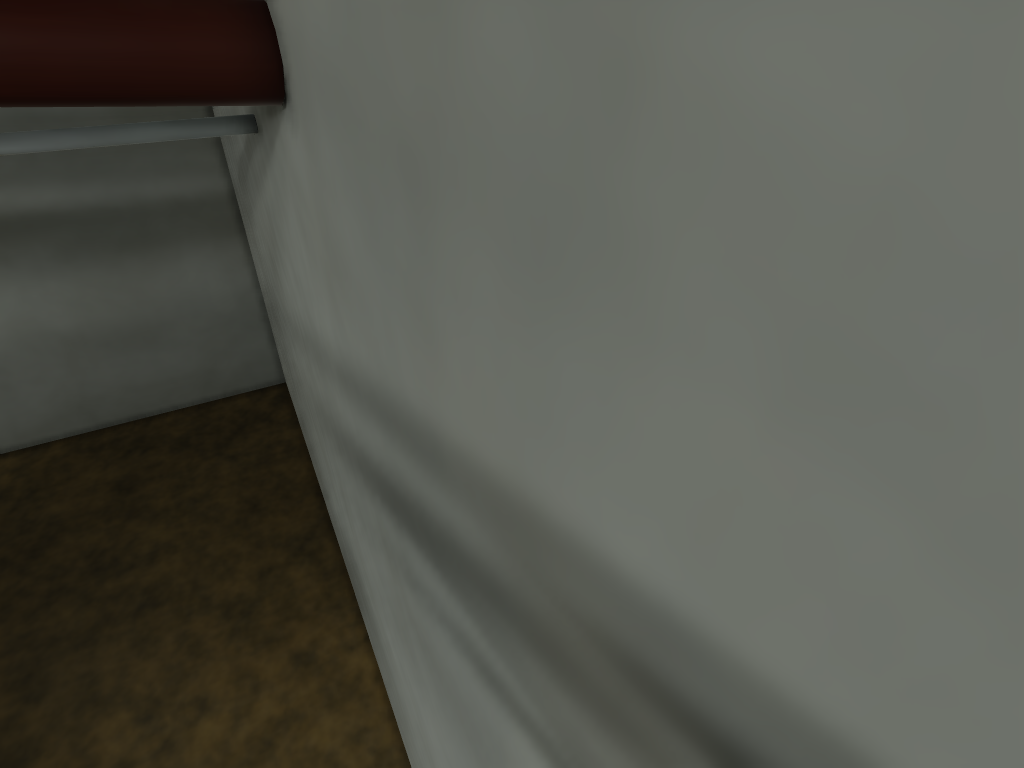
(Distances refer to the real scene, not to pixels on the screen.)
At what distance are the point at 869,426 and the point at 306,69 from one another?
41.2 centimetres

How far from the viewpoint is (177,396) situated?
8.814 ft

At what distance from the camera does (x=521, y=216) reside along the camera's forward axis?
0.16 meters

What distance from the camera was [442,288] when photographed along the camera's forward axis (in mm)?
245

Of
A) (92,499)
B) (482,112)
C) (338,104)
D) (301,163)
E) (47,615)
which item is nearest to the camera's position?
(482,112)

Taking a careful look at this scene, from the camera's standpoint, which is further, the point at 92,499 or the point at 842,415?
the point at 92,499

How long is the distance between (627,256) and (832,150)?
0.05 m

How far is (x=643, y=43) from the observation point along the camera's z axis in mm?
104

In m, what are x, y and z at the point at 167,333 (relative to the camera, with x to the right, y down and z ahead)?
(-1.496, -0.219, 2.469)

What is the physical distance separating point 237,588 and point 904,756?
7.853 ft

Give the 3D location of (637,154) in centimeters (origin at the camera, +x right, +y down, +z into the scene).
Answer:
(2.5, -4.6, 11.3)

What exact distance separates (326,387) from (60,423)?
235.8 centimetres

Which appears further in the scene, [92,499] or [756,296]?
[92,499]

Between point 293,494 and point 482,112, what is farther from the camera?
point 293,494

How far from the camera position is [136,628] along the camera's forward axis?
1.98 m

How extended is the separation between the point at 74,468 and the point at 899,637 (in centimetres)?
306.9

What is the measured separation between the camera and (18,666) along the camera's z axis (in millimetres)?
1866

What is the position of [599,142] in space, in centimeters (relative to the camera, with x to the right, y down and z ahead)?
(1.9, -5.2, 12.3)

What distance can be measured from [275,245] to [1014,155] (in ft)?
3.71

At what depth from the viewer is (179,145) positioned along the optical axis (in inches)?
80.52

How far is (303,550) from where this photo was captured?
2.24m

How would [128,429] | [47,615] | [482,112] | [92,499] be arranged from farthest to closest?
[128,429]
[92,499]
[47,615]
[482,112]

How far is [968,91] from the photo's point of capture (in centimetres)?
6.3
